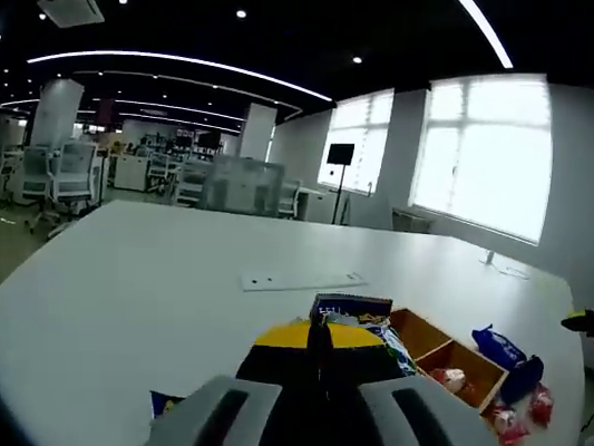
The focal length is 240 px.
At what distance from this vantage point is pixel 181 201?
2.905 m

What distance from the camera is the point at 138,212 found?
65.3cm

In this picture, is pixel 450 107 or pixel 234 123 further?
pixel 234 123

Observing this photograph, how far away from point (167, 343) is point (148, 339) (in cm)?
2.5

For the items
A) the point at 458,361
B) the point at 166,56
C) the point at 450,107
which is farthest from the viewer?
the point at 166,56

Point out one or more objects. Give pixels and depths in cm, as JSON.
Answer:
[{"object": "colourful QQ candy packet", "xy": [350, 307], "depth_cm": 13.3}, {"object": "tray", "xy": [473, 367], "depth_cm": 19.1}]

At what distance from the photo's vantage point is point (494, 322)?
35.0 cm

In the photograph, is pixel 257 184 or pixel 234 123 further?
pixel 234 123

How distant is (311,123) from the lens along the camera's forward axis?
16.925ft

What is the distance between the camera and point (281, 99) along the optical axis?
193.16 inches

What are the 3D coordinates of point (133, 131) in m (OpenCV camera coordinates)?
(-4.430, -2.358, 4.741)

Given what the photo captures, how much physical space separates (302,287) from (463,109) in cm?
291.2

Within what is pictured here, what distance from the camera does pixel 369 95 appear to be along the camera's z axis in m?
3.552

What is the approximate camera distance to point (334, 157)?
371.0 centimetres

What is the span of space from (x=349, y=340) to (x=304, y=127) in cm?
583.5

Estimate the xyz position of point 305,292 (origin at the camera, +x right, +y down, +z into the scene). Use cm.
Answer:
(1.5, 13.0, 42.4)

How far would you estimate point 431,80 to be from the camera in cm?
234.8

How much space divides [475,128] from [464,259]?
77.13 inches
